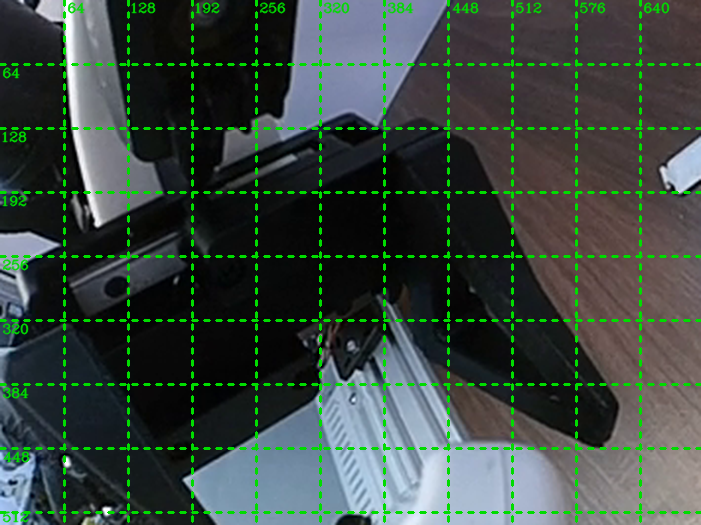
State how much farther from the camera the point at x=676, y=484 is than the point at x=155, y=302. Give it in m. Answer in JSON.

{"answer_m": 0.113}

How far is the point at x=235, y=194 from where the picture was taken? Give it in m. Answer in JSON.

{"answer_m": 0.157}

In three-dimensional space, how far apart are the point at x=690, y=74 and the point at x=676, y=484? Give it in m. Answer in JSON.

{"answer_m": 0.232}

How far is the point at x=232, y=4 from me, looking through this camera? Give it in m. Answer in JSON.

{"answer_m": 0.106}

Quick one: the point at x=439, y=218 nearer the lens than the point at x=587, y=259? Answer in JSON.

{"answer": true}

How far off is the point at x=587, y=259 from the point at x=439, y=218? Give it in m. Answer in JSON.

{"answer_m": 0.256}

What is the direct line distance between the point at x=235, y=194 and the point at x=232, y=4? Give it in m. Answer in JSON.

{"answer_m": 0.059}

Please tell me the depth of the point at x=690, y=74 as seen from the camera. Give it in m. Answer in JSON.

{"answer_m": 0.346}

